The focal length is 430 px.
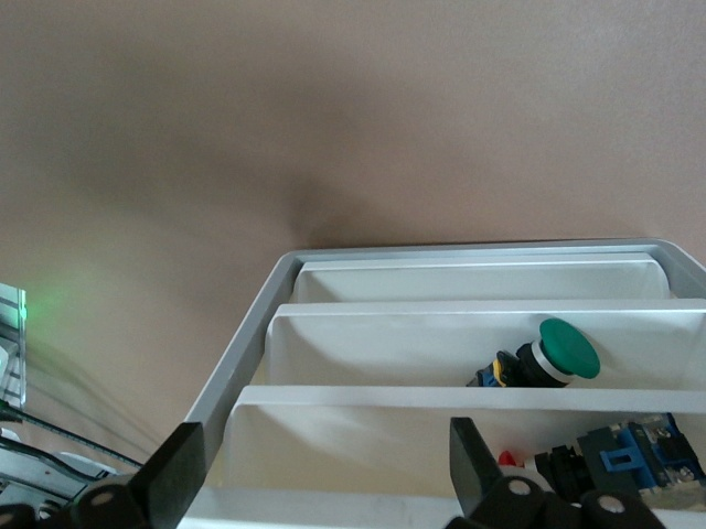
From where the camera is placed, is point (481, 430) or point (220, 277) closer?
point (481, 430)

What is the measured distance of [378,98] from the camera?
279 millimetres

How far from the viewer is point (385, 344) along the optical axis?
27.1cm

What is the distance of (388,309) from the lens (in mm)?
261

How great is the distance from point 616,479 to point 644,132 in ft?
0.691

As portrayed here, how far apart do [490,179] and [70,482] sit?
0.676m

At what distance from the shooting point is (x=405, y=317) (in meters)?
0.259

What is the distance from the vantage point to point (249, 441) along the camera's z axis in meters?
0.214

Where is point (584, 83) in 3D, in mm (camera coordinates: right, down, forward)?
(138, -113, 258)

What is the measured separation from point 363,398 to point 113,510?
0.123 m

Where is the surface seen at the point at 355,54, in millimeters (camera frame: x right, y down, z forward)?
(0, -135, 268)

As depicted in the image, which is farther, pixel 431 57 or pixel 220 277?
pixel 220 277

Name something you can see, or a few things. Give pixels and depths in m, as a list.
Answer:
- top drawer (463, 320): 0.254 m
- green-capped button (563, 351): 0.229 m

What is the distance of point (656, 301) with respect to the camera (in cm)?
23.5

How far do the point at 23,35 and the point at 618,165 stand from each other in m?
0.411

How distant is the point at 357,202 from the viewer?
0.319 metres

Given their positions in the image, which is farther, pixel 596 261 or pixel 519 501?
pixel 596 261

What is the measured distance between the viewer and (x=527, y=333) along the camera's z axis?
25.1cm
